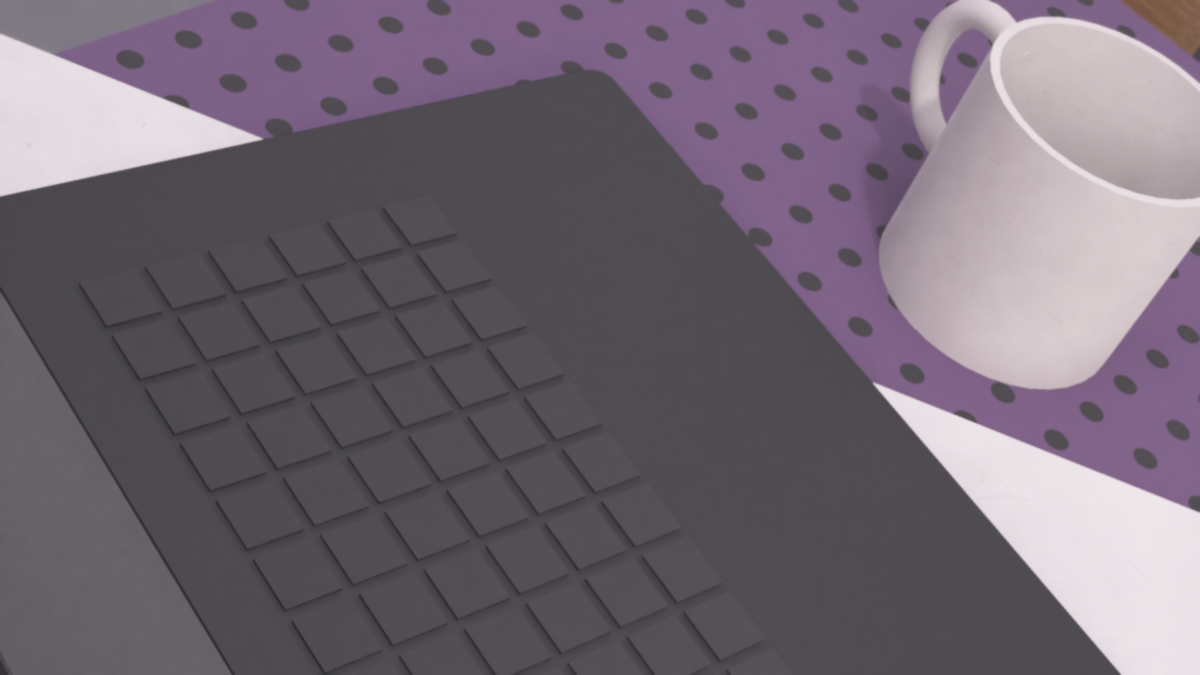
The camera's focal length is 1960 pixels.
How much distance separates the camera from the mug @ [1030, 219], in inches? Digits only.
23.0
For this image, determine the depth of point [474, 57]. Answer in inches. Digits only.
25.6
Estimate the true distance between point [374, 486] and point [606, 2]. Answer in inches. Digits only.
10.1
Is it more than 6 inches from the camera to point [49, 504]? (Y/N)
Y
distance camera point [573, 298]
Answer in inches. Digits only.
22.4
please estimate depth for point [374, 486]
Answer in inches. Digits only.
19.7
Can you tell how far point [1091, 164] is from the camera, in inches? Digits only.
25.8
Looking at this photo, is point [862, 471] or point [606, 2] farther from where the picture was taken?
point [606, 2]
